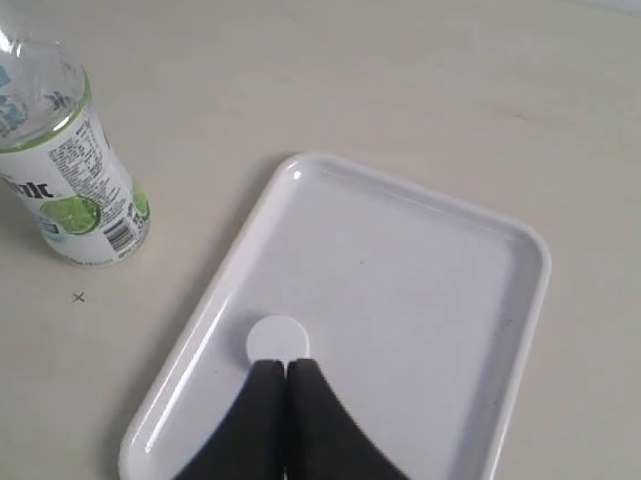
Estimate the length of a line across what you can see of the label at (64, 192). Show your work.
True size ~ 5.7 cm
Opposite edges: (32, 211), (119, 161)
Size in the image = sqrt((119 - 32)**2 + (211 - 161)**2) = 100 px
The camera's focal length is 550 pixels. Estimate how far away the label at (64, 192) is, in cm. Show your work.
Depth = focal length * true size / size in the image = 550 * 5.7 / 100 = 31.4 cm
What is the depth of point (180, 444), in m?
0.327
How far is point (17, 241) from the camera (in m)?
0.395
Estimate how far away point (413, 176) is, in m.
0.405
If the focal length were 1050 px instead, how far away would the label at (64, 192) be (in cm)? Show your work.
Depth = focal length * true size / size in the image = 1050 * 5.7 / 100 = 59.9 cm
